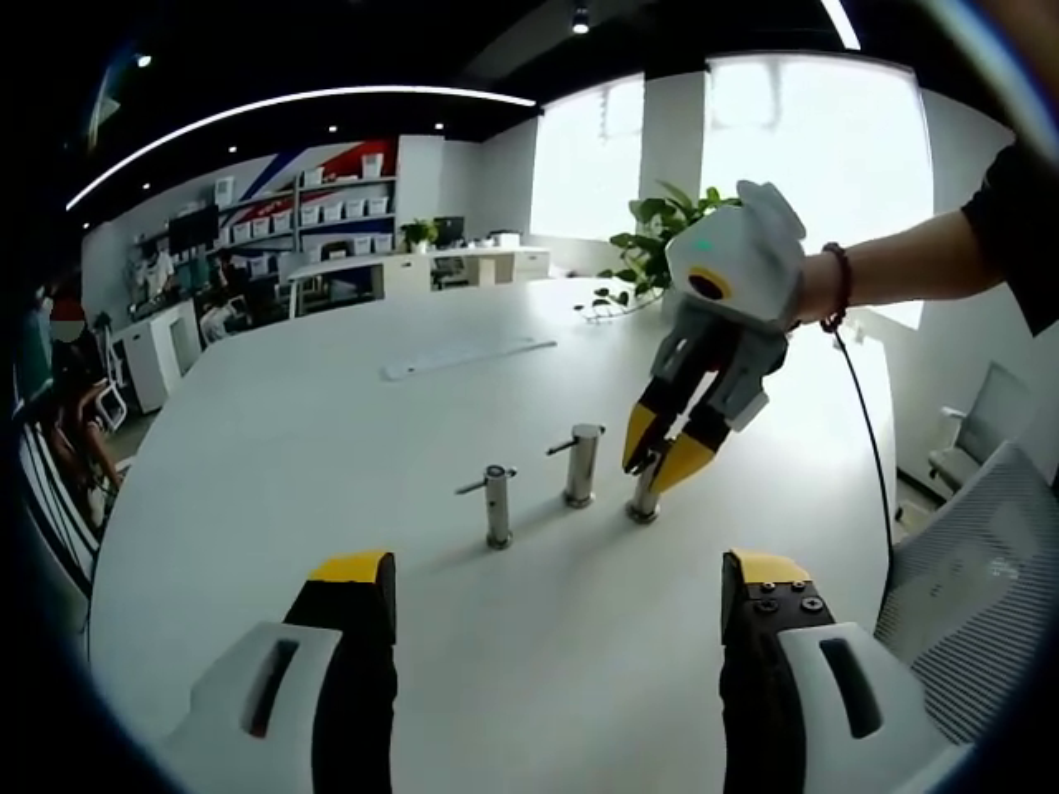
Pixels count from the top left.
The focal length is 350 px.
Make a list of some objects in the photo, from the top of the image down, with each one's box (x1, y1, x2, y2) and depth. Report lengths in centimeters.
1. white storage bin: [362, 154, 384, 179]; 374.7 cm
2. green potted plant: [591, 180, 741, 313]; 76.4 cm
3. black computer monitor: [434, 217, 465, 248]; 340.1 cm
4. green potted plant: [400, 218, 438, 253]; 289.8 cm
5. white storage bin: [374, 233, 394, 253]; 426.4 cm
6. white storage bin: [352, 235, 372, 256]; 409.1 cm
7. white desk: [288, 246, 549, 319]; 252.3 cm

